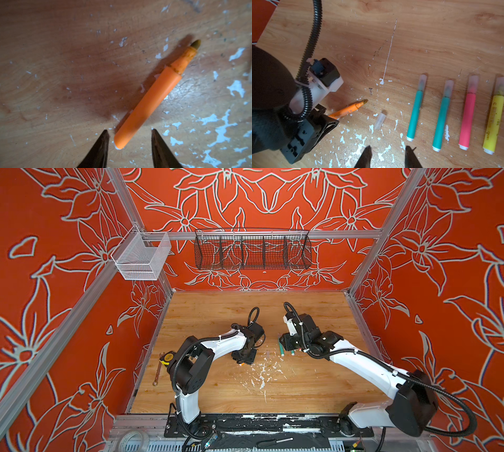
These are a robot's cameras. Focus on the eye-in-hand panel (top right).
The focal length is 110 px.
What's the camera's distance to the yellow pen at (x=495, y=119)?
About 0.191 m.

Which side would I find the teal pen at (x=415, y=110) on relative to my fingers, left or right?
Right!

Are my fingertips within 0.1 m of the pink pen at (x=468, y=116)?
no

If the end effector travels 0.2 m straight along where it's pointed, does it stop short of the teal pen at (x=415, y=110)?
no

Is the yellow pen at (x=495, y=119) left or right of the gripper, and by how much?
Approximately 0.191 m to the right.

